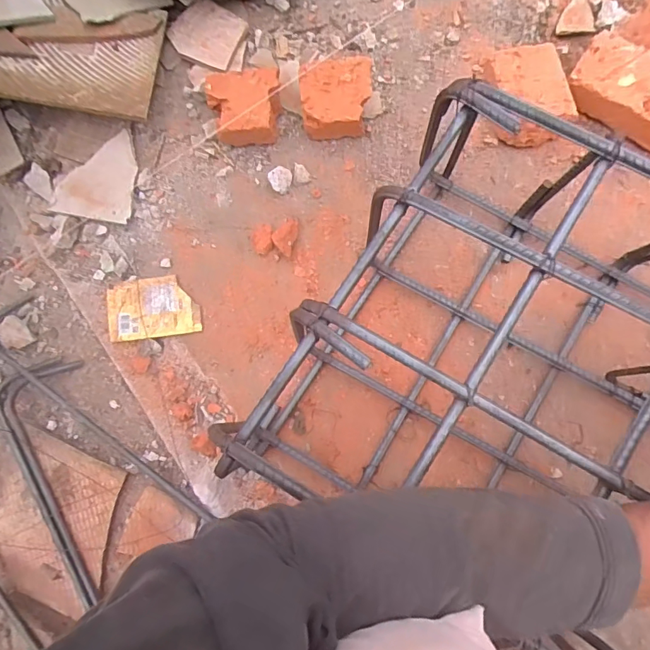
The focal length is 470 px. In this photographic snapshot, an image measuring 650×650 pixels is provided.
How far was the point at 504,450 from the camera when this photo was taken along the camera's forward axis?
519 mm

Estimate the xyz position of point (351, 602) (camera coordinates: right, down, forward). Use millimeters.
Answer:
(12, 130, 220)

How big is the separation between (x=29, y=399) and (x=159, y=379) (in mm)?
142

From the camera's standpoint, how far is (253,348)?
0.546 metres

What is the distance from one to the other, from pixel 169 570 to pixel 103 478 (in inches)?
13.46

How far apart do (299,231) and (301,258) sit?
0.105 feet

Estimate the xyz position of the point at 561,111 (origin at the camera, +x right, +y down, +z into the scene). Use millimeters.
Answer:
(272, -245, 541)

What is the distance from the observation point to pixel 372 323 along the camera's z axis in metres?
0.550

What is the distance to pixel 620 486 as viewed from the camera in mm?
317

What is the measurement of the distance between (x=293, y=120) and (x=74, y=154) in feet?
0.895

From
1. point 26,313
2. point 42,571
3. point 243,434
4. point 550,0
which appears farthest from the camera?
point 550,0

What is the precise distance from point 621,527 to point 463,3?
25.36 inches

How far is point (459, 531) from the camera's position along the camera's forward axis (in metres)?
0.249

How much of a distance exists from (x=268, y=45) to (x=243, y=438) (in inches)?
20.35

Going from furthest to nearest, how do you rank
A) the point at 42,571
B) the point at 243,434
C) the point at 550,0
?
the point at 550,0 → the point at 42,571 → the point at 243,434

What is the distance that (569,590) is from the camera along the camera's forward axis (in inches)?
9.69

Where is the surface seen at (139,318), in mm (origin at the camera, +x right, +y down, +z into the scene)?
(-216, -8, 549)

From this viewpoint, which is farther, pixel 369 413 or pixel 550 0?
pixel 550 0

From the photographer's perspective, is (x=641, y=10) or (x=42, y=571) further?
(x=641, y=10)

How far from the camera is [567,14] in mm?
599

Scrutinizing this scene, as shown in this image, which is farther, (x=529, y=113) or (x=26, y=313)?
(x=26, y=313)

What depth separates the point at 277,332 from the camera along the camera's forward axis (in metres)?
0.551

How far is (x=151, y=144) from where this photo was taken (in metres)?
0.587
